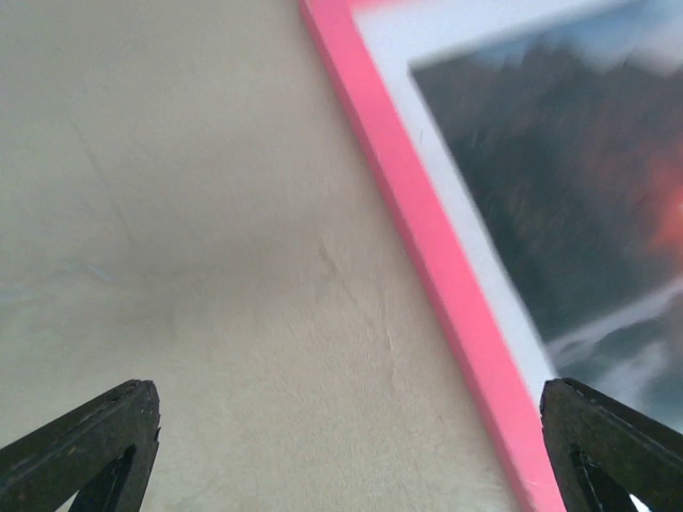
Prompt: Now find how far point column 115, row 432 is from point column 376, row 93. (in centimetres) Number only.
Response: 21.3

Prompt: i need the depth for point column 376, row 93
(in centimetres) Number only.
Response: 23.8

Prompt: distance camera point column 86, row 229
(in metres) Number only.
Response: 0.213

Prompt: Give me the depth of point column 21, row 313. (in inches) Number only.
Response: 8.0

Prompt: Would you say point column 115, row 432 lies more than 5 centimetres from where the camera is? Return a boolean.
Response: true

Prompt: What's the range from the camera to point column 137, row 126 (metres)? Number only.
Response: 0.226

